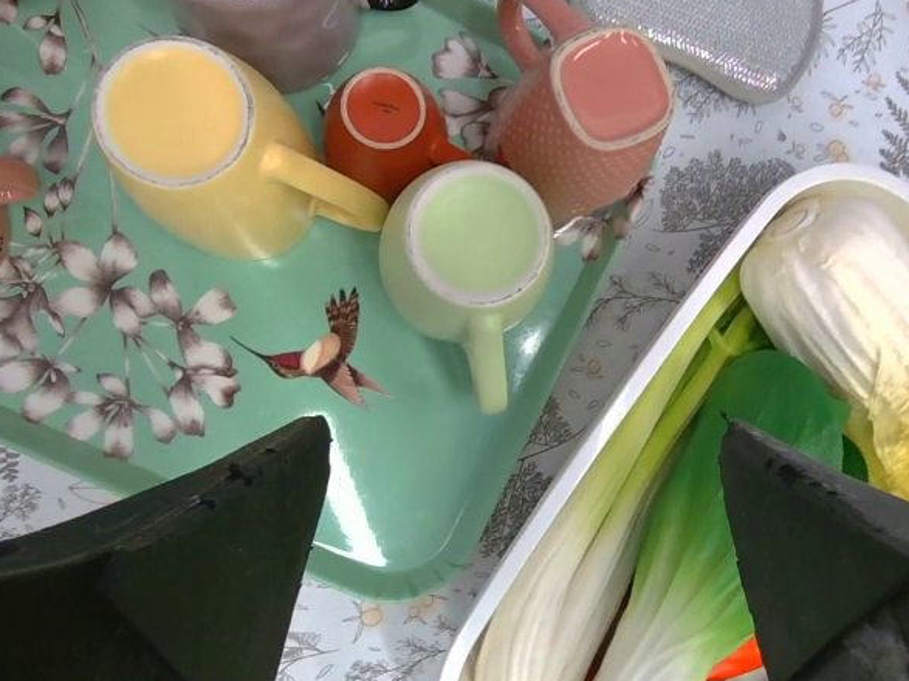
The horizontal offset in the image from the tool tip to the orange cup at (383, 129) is 6.5 centimetres to the left.
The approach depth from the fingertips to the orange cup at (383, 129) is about 18.8 centimetres.
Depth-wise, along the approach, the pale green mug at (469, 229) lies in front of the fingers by 12.2 centimetres.
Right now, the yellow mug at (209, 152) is 17.5 centimetres from the gripper tips.
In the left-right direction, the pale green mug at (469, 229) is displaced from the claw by 2.1 centimetres to the left.
